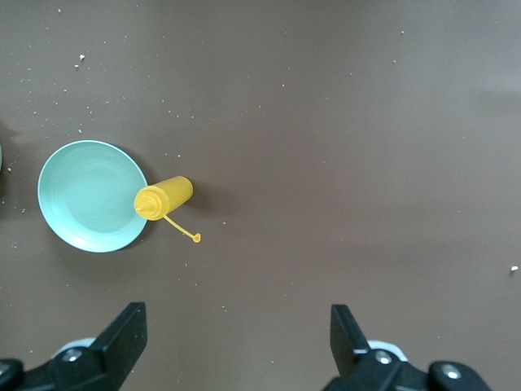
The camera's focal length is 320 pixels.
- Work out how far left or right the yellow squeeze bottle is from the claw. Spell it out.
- Left thirteen centimetres
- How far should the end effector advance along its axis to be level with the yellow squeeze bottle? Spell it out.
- Twenty-five centimetres
